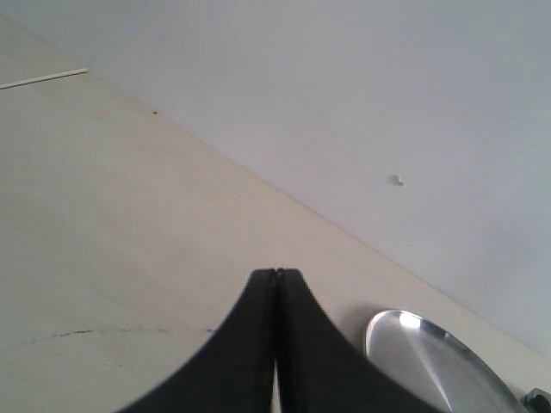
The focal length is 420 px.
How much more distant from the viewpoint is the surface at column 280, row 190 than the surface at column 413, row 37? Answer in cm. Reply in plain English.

Approximately 14.4 cm.

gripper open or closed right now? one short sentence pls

The gripper looks closed.

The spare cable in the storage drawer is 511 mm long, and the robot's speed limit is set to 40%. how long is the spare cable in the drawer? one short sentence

The spare cable is 511 mm long.

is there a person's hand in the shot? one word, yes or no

No

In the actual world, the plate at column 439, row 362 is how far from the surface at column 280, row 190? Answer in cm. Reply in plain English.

Around 34.8 cm.

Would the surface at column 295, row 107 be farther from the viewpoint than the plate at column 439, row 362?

yes

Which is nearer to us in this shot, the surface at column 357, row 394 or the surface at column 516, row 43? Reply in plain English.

The surface at column 357, row 394, by the look of it.

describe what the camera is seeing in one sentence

A dark gripper points out over a mostly bare light tan surface next to a pale wall, with a shiny silver dish-like object at the lower right and a thin pale strip at the upper left.

